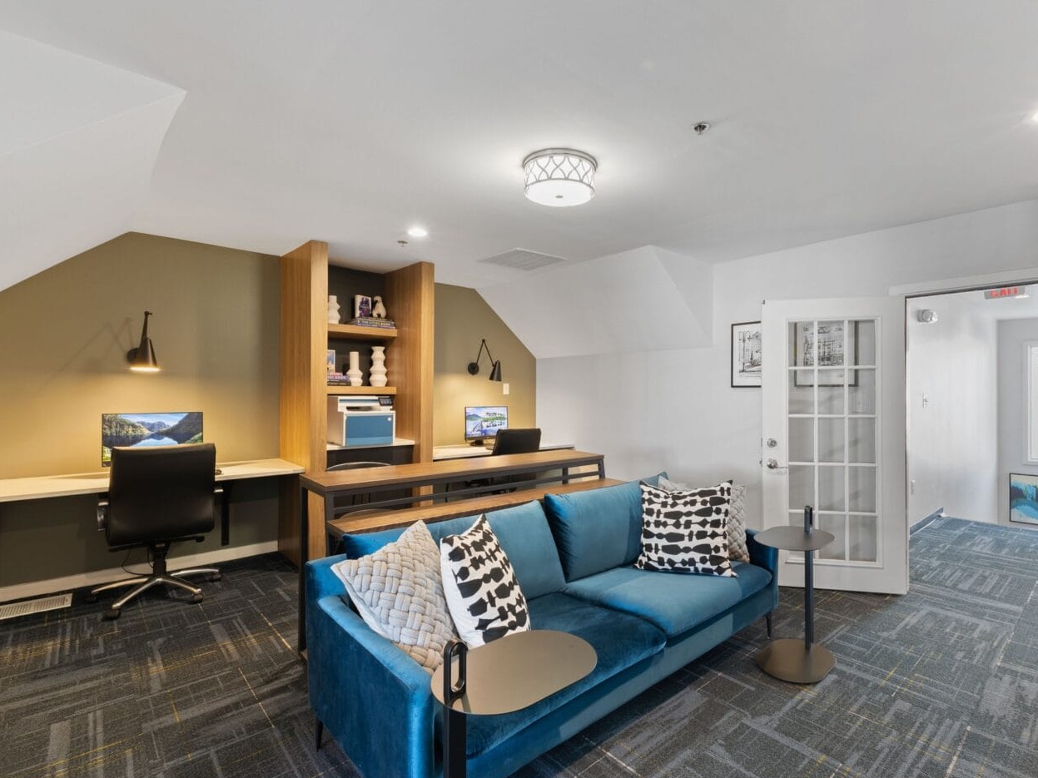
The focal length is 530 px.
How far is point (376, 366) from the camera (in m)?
4.80
